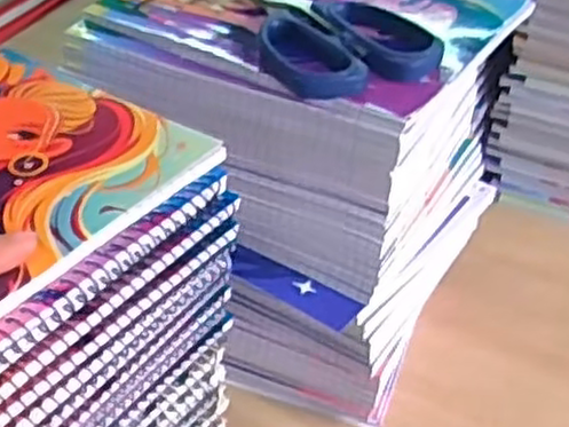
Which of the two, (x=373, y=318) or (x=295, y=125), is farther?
(x=373, y=318)

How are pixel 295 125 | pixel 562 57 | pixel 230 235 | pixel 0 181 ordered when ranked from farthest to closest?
pixel 562 57, pixel 295 125, pixel 230 235, pixel 0 181

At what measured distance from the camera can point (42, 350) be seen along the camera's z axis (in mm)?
296

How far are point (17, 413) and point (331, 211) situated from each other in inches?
7.89

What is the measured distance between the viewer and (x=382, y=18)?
0.436m

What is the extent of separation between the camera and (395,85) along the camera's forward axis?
1.319 feet

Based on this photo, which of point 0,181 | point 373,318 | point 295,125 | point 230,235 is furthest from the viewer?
point 373,318

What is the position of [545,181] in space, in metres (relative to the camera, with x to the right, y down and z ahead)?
(0.206, -0.026, 0.705)

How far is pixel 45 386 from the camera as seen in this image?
11.90 inches

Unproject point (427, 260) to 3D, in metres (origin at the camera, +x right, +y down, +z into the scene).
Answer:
(0.082, 0.027, 0.503)

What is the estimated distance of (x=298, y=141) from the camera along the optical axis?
420 mm

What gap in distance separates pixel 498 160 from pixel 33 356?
1.678 feet

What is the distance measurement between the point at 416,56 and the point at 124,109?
0.139 meters

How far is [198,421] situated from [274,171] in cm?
13.7

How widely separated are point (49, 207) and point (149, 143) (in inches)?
2.23

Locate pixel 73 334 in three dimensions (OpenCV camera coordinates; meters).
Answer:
(-0.078, 0.045, 0.308)

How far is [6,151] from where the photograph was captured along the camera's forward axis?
34.9cm

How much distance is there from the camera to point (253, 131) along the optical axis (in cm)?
43.1

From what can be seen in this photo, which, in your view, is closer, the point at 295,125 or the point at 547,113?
the point at 295,125

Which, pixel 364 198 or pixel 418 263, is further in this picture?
pixel 418 263

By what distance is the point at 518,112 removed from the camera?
68.7 centimetres

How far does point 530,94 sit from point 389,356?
0.274m

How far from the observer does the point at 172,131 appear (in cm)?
36.3
